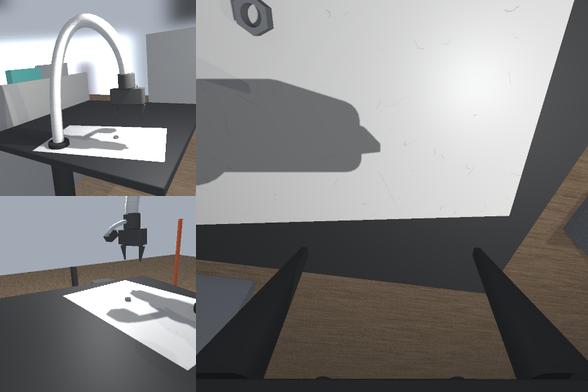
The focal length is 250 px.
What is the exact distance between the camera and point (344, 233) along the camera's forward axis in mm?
275

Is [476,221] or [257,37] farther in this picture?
[476,221]

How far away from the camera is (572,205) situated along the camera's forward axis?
3.595 feet

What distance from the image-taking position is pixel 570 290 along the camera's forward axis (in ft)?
4.72

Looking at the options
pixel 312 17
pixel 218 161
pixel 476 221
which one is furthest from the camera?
pixel 476 221

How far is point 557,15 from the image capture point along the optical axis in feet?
0.55

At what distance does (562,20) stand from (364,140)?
16.3 cm

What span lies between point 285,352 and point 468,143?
7.198 ft

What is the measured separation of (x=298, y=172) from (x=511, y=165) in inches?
7.81

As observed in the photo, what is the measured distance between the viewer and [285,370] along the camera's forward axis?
1995 millimetres

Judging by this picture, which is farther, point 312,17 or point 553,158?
point 553,158

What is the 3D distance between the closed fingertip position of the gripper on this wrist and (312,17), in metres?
0.16

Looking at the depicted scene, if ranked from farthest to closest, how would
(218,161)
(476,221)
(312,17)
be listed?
(476,221) > (218,161) > (312,17)

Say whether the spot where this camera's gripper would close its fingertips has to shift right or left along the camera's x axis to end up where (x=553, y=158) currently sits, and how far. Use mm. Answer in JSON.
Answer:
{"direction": "right", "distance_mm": 148}

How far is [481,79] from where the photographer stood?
0.19 m

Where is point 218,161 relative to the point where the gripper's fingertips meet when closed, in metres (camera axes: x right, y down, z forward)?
(-0.157, -0.058, 0.100)

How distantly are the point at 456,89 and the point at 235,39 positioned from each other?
0.16 metres

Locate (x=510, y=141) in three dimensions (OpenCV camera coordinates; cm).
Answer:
(10.3, -4.7, 21.6)

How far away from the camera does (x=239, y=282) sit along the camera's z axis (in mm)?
1329

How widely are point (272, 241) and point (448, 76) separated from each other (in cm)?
24.6

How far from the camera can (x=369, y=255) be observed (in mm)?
294

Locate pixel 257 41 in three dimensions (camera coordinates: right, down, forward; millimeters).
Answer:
(-94, -108, 172)

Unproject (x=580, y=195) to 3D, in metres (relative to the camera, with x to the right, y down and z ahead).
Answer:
(0.813, -0.002, 1.067)

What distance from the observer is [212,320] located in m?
1.15

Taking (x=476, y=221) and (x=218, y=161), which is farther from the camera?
(x=476, y=221)

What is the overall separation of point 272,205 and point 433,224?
168mm
